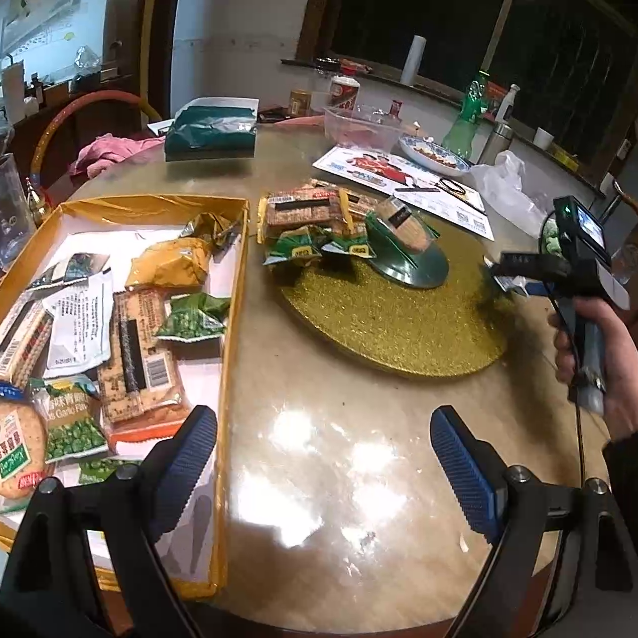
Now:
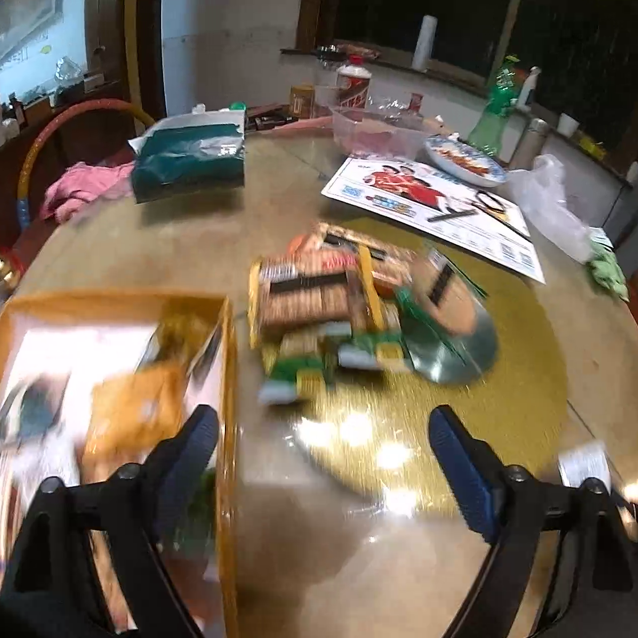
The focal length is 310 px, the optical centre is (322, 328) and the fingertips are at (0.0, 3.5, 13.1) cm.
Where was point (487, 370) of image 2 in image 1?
[438, 281]
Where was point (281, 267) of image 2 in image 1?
[283, 196]
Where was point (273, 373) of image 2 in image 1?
[274, 251]
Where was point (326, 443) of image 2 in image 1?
[310, 303]
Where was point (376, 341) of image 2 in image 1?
[350, 244]
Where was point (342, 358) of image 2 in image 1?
[324, 248]
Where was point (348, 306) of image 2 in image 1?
[330, 217]
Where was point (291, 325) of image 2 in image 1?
[288, 226]
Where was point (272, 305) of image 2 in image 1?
[276, 215]
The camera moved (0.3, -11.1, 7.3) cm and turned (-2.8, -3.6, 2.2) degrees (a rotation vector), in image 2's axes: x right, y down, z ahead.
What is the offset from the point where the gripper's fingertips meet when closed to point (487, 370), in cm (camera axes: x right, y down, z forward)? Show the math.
Same point in image 1: (438, 281)
Lens distortion: too large to triangulate
Estimated depth ~ 24.5 cm
Right of the camera ~ 14.6 cm
Down from the camera ~ 3.7 cm
Offset = (right, down, depth) - fingertips = (14.6, 3.7, 24.5) - (0.0, 3.5, 13.1) = (14.6, 0.2, 11.4) cm
Between the fingers? no
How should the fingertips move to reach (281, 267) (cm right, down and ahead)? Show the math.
Same point in image 1: (283, 196)
Lens distortion: too large to triangulate
Estimated depth ~ 23.9 cm
Right of the camera = (x - centre x) * depth / focal length = (281 - 322) * 23.9 / 310 = -3.2 cm
Down from the camera = (y - centre y) * depth / focal length = (267 - 328) * 23.9 / 310 = -4.7 cm
Offset = (right, down, depth) - fingertips = (-3.2, -4.7, 23.9) - (0.0, 3.5, 13.1) = (-3.2, -8.2, 10.8) cm
Between the fingers? no
